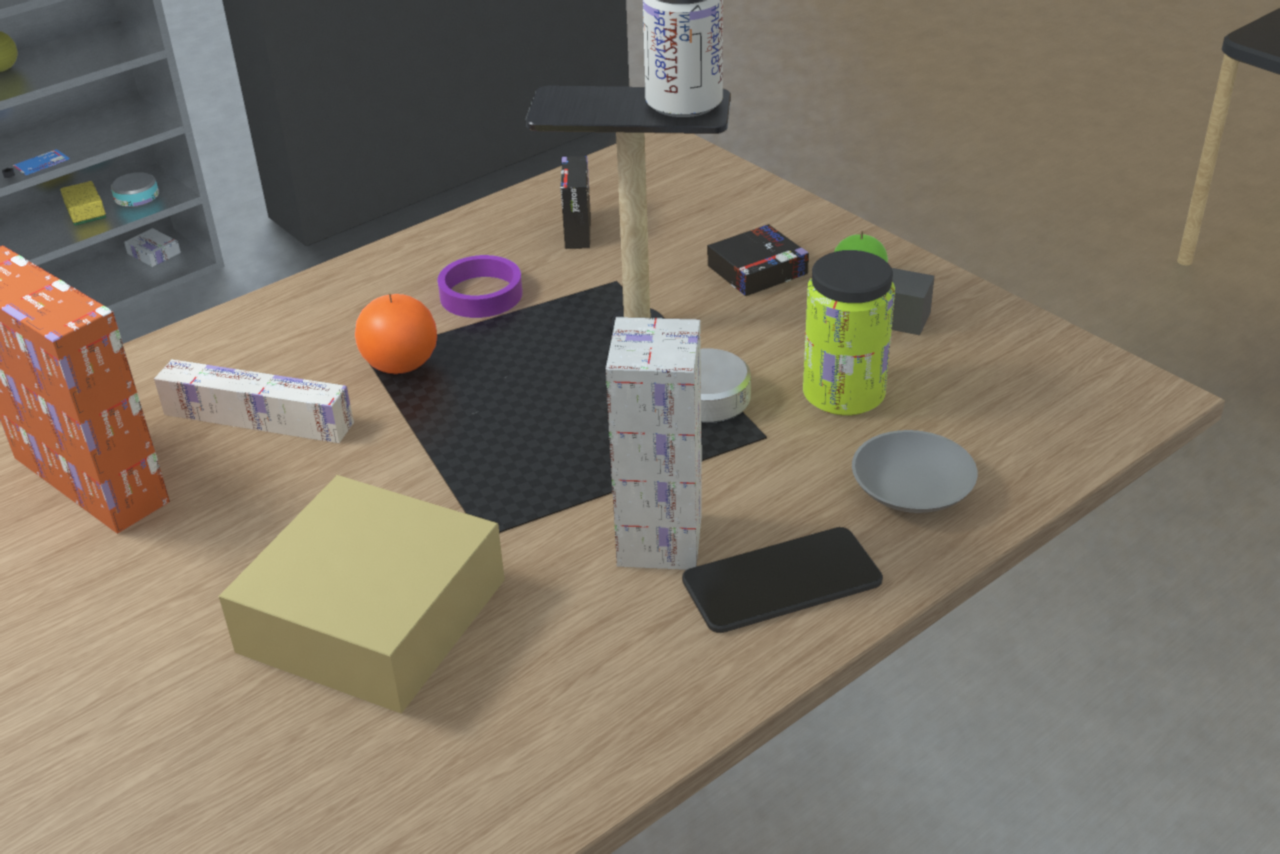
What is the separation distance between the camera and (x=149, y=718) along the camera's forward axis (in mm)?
1150

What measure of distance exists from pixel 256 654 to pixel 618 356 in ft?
1.256

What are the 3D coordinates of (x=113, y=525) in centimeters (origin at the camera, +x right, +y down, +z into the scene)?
(-47.6, 8.9, 131.9)

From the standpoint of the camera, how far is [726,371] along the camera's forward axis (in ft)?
4.695

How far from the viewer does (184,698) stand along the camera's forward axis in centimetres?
116.5

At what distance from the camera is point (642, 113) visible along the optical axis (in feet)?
4.555

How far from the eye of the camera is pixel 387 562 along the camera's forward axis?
1186 millimetres

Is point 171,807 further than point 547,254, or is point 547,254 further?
point 547,254

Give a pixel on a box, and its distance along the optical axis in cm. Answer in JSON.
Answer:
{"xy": [73, 397], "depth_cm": 123.1}

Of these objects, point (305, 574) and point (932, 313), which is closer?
point (305, 574)

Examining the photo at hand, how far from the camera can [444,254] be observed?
169.6cm

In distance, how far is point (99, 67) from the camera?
2.627 m

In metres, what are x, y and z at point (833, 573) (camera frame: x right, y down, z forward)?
(0.165, 0.125, 1.244)

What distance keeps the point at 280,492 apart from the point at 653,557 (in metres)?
0.367

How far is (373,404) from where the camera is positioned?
1469 millimetres

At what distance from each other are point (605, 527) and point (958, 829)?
0.800 metres

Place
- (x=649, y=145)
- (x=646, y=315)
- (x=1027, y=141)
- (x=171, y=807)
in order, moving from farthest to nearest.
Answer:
(x=1027, y=141)
(x=649, y=145)
(x=646, y=315)
(x=171, y=807)

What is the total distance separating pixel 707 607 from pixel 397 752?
0.918 ft
